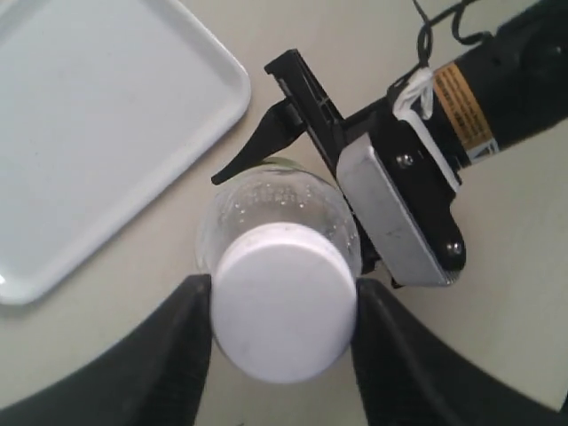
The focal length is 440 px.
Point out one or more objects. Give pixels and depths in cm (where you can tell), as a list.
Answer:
- cap (284,315): 10.0 cm
- bottle (266,191)

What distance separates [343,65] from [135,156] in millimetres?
177

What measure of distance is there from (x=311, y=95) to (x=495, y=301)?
22.0 centimetres

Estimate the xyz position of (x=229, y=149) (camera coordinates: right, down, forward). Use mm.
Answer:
(-41, -34, 342)

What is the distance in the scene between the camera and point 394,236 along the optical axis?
18.5 cm

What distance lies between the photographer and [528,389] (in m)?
0.332

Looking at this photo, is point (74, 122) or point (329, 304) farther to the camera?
point (74, 122)

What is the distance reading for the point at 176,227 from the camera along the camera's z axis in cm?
33.6

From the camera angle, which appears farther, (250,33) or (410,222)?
(250,33)

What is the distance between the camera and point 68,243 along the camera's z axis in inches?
13.06

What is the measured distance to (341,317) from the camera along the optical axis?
0.338ft

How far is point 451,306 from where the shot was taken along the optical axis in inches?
13.19

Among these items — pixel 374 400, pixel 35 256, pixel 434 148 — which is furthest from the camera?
pixel 35 256

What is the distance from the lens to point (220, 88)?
0.341m

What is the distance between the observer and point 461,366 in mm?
75

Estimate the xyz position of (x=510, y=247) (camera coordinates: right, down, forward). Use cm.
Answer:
(17.6, 4.1, 33.9)

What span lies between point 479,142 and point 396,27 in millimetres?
167

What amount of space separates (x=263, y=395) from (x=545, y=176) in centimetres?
34.9
